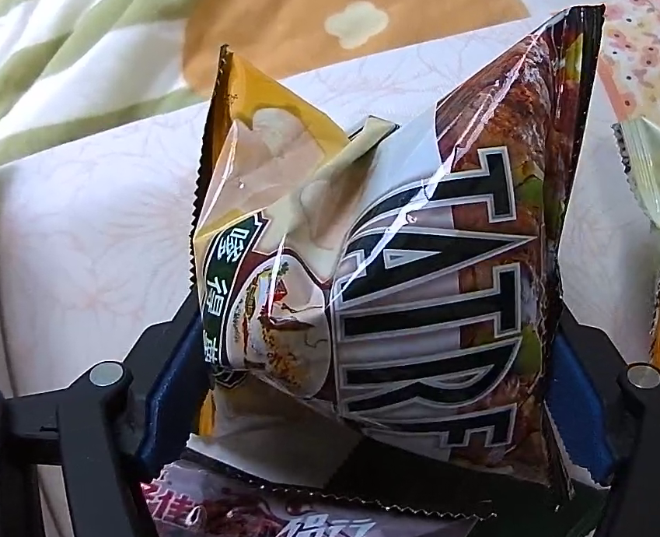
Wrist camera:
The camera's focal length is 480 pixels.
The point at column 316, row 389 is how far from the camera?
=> 9.1 centimetres
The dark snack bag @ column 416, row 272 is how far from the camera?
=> 8.2 centimetres
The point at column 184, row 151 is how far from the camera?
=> 16.3 centimetres
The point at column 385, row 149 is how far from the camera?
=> 9.6 centimetres
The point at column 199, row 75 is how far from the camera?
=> 35.5 centimetres
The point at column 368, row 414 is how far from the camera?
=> 9.4 centimetres
